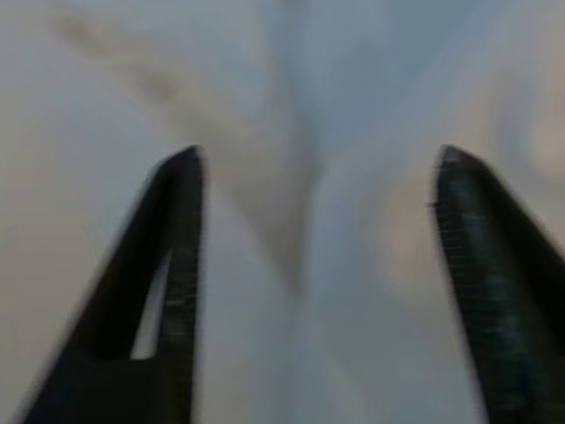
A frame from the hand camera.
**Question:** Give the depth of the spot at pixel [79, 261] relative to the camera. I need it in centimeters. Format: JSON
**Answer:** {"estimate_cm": 19.2}

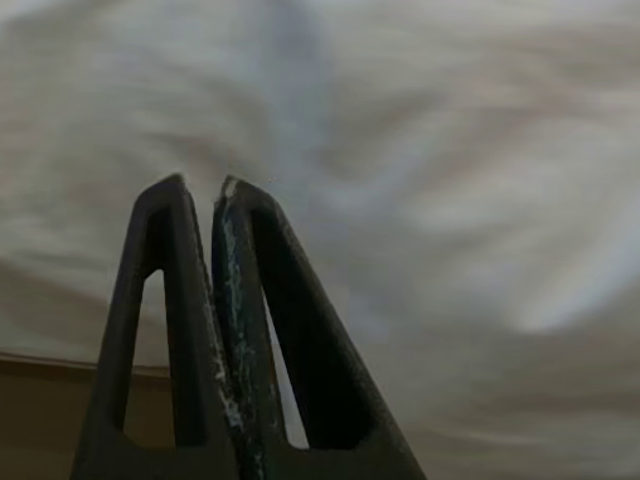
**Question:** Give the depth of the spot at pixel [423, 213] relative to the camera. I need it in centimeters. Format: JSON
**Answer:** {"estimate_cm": 32.9}

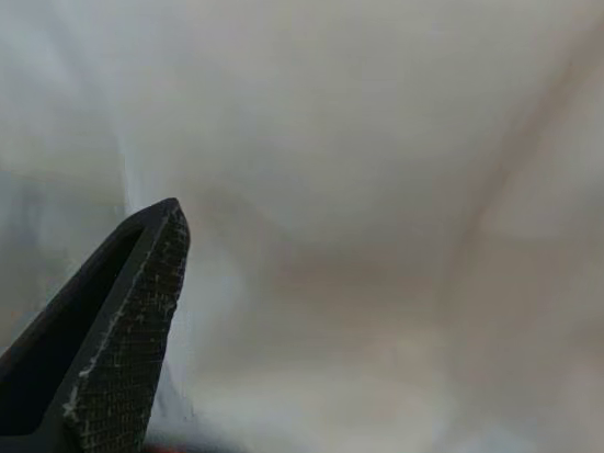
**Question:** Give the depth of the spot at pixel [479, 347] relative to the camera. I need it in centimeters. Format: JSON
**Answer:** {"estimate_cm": 16.9}

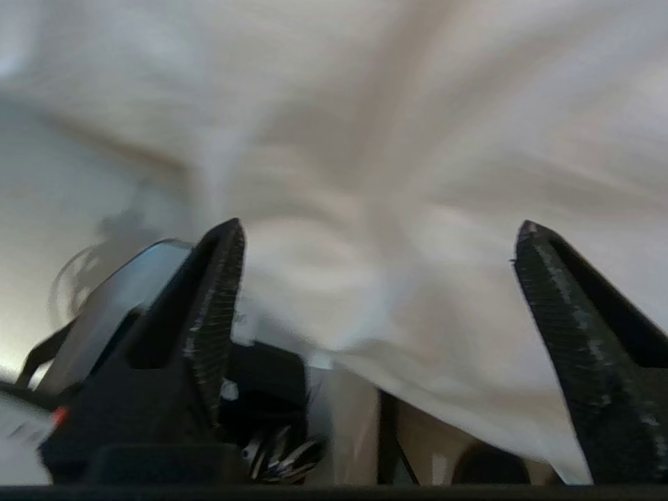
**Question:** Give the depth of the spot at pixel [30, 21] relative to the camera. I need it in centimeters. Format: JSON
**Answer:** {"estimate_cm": 27.8}

